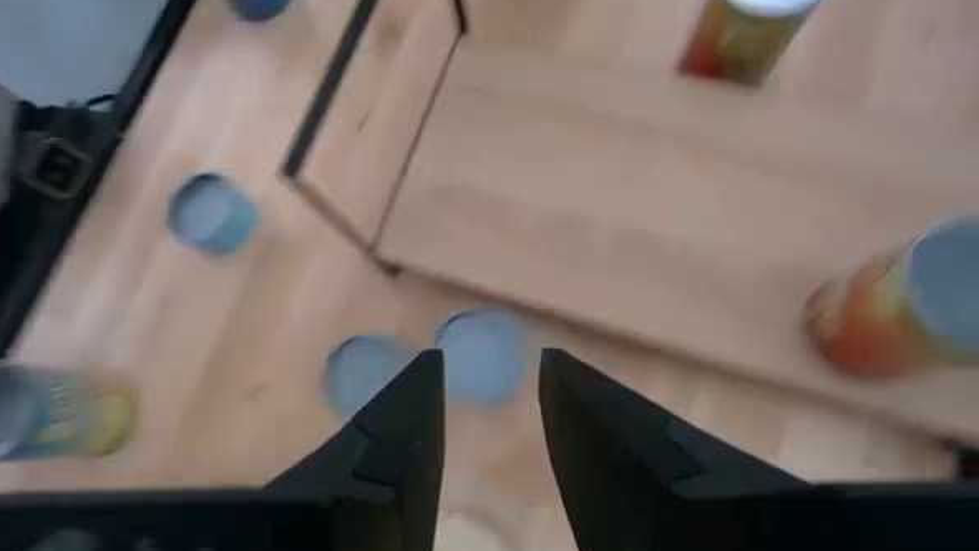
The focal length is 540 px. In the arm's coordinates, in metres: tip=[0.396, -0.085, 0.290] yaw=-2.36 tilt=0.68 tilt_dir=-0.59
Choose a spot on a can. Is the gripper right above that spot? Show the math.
Can: pixel (891, 316)
Spot straight below the gripper: (530, 437)
Error right in the picture ≈ 0.173 m
Error up in the picture ≈ 0.048 m
Picture right, in the arm's axes = (cos(yaw), sin(yaw)) = (cos(-2.36), sin(-2.36)) = (-0.710, -0.704)
Picture up, in the arm's axes = (-sin(yaw), cos(yaw)) = (0.704, -0.710)
Move = error right × picture right + error up × picture up = 0.173 × (-0.710, -0.704) + 0.048 × (0.704, -0.710) = (-0.089, -0.156) m
Goal = tip + move = (0.396, -0.085) + (-0.089, -0.156) = (0.307, -0.241) m
Length of the move = √((-0.089)² + (-0.156)²) = 0.180 m
Lined up (within 0.02 m)? 0.180 ≥ 0.02, so no
